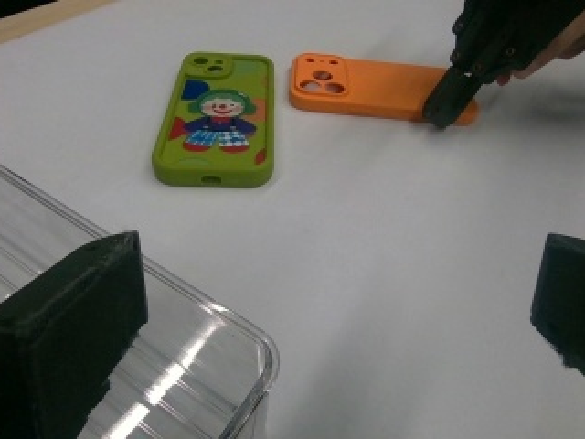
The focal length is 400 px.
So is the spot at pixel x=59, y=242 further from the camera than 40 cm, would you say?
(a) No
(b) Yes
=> a
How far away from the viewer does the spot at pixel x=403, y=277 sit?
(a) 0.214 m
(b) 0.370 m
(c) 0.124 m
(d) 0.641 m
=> a
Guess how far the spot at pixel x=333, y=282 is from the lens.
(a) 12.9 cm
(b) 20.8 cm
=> b
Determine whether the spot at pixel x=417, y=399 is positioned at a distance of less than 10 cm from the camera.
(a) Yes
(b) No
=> b
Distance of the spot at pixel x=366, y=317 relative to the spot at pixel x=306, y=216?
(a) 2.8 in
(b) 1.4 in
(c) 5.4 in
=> a
